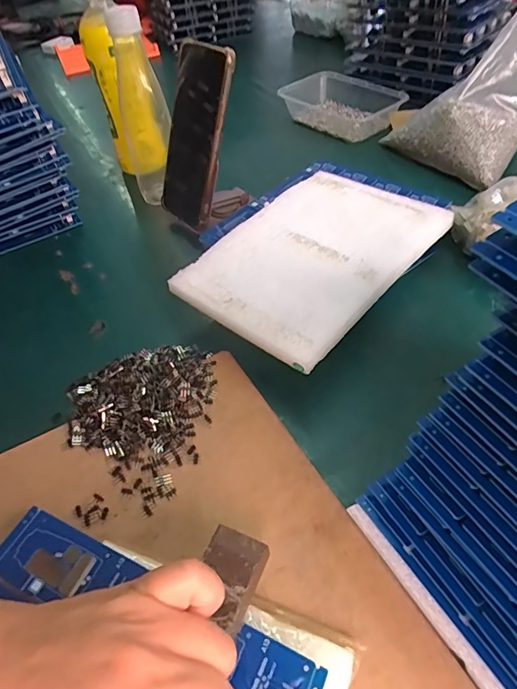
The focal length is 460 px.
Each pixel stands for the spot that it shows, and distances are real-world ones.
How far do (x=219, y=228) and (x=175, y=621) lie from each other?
1.145 feet

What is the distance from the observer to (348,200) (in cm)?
44.6

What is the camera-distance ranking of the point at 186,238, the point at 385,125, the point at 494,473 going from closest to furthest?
the point at 494,473 < the point at 186,238 < the point at 385,125

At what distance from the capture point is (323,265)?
1.244ft

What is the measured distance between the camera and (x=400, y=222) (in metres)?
0.406

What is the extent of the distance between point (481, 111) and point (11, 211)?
1.748 ft

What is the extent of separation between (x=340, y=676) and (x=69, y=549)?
0.530 feet

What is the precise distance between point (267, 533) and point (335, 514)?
0.044 m

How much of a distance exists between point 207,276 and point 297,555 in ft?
0.734

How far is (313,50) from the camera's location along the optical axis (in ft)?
3.251

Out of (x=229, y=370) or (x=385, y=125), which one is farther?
(x=385, y=125)

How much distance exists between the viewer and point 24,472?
33.3cm

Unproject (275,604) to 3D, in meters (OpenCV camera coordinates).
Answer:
(0.010, 0.146, 0.262)

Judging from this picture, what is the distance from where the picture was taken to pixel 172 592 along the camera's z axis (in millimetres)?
194

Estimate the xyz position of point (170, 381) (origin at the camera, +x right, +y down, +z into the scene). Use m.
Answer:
(-0.069, 0.029, 0.364)

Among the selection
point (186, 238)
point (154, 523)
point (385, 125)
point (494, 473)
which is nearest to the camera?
point (494, 473)

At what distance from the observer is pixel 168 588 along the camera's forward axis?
19.5 centimetres

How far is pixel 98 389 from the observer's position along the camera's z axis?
1.229 ft

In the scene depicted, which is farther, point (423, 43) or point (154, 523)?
point (423, 43)

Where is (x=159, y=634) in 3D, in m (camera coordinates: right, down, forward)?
(-0.038, 0.112, 0.180)

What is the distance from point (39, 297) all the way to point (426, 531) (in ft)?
1.386

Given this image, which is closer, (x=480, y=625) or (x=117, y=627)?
(x=117, y=627)

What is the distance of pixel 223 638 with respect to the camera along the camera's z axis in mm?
195
